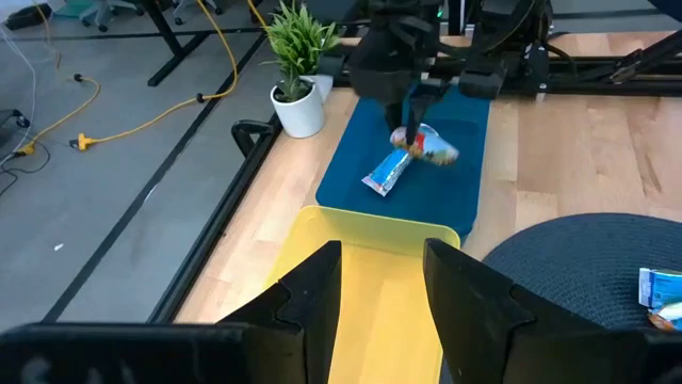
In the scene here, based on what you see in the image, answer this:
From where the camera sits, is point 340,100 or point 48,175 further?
point 48,175

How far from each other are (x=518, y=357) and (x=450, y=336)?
31 mm

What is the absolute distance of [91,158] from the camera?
7.164 feet

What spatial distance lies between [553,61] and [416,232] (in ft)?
1.370

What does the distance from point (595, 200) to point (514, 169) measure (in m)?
0.101

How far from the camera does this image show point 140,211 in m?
1.794

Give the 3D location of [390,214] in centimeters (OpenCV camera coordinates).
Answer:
(6.2, 2.6, 46.3)

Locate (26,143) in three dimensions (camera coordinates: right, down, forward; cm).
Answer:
(-226.4, -37.1, 243.1)

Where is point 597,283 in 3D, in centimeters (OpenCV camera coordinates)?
(26.8, 9.3, 36.1)

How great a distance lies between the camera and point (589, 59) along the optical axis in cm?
55.6

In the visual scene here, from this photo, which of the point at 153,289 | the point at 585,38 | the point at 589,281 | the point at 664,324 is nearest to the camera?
the point at 664,324

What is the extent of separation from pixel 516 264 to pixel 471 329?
36.0 cm

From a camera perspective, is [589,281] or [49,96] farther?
[49,96]

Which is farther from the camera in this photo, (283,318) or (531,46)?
(531,46)

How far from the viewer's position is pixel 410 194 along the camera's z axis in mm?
478

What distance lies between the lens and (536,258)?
389 mm

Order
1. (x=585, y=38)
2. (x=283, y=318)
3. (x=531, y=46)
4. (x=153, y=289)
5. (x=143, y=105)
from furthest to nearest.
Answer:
1. (x=143, y=105)
2. (x=153, y=289)
3. (x=585, y=38)
4. (x=531, y=46)
5. (x=283, y=318)

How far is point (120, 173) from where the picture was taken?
80.05 inches

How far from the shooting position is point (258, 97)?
2283 millimetres

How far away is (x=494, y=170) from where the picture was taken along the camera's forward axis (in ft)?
1.571

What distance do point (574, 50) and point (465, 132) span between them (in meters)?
0.278

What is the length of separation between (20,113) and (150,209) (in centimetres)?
182.1

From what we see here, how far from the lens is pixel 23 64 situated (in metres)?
3.343
